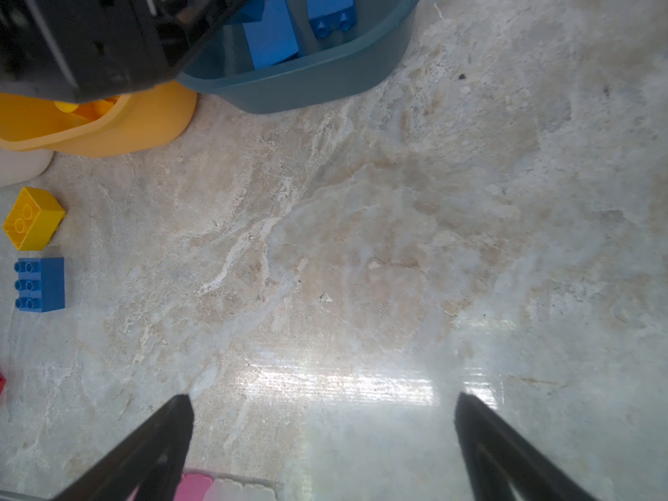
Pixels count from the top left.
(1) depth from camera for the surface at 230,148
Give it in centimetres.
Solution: approx. 22.5 cm
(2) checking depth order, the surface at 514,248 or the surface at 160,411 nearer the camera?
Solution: the surface at 160,411
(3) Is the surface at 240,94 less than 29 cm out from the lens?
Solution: yes
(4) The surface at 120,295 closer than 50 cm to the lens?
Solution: yes
